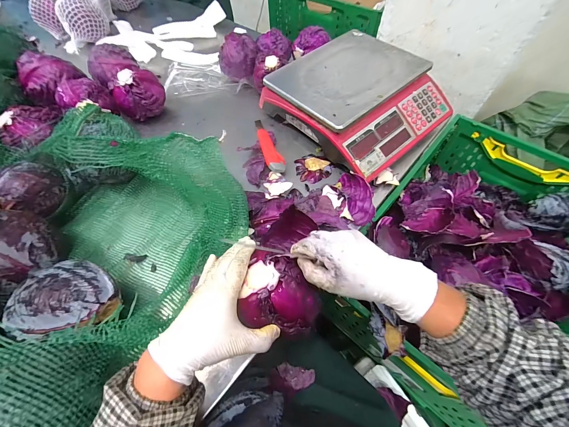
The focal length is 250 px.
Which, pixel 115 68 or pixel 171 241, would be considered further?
pixel 115 68

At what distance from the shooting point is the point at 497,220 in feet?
1.60

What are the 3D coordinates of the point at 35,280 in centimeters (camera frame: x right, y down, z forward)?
(-31.7, 8.6, 31.8)

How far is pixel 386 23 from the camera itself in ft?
3.17

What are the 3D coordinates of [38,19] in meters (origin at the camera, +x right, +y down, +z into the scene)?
(-0.813, -0.642, 0.830)

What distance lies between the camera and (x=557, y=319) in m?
0.49

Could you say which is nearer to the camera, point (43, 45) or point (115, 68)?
point (115, 68)

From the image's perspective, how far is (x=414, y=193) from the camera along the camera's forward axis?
0.60m

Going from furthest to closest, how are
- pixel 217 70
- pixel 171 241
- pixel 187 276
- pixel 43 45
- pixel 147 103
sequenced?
pixel 43 45 > pixel 217 70 > pixel 147 103 > pixel 171 241 > pixel 187 276

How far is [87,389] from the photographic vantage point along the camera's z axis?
258 mm

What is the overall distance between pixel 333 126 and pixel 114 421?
46.5cm

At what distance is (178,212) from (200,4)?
39.84 inches

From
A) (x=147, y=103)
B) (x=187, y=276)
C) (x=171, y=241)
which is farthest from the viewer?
(x=147, y=103)

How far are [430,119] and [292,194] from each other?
1.119ft

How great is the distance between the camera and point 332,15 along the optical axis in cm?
110.3

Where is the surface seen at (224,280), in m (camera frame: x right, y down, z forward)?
(-0.065, 0.073, 0.273)

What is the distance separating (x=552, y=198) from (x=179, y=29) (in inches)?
45.09

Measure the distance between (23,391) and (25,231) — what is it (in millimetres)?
242

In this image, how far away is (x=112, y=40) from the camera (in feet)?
2.71

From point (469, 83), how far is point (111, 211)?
1.22 m

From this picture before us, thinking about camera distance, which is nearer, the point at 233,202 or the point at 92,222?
the point at 233,202

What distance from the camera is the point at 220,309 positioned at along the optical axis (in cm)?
25.6

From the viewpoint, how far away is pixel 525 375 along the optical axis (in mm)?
195
